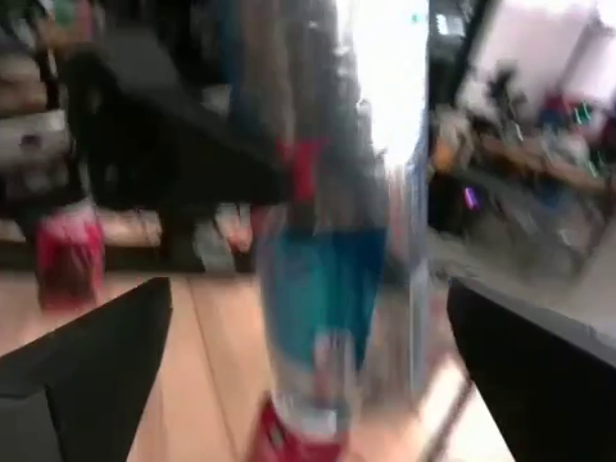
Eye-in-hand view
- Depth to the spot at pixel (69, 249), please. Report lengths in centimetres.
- approx. 41.8 cm
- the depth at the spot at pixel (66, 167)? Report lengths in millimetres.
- approx. 150 mm
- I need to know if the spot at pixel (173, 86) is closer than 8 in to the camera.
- yes
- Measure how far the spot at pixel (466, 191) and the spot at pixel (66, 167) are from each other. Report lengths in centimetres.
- approx. 340.5 cm
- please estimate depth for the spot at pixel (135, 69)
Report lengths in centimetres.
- approx. 12.3 cm
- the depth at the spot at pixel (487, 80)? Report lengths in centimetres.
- approx. 367.5 cm
